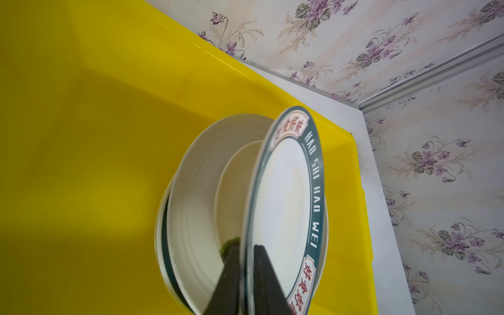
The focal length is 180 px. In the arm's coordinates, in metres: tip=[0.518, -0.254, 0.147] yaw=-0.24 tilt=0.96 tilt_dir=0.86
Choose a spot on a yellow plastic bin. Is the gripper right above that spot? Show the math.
Yellow plastic bin: at (95, 136)
Where the gripper would land: (183, 241)
Offset right in the picture: about -0.096 m
Offset up in the picture: about 0.094 m
Picture right, in the arm's axes = (cos(yaw), sin(yaw)) = (cos(-0.24), sin(-0.24)) = (0.971, -0.238)
Picture up, in the arm's axes = (-sin(yaw), cos(yaw)) = (0.238, 0.971)
Move = offset right * picture right + offset up * picture up = -0.096 * (0.971, -0.238) + 0.094 * (0.238, 0.971) = (-0.071, 0.114) m
New position = tip + move = (0.518, -0.254) + (-0.071, 0.114) = (0.447, -0.140) m
Length of the move = sqrt((-0.071)^2 + 0.114^2) = 0.134 m
Lined up (within 0.02 m)? 0.134 >= 0.02, so no
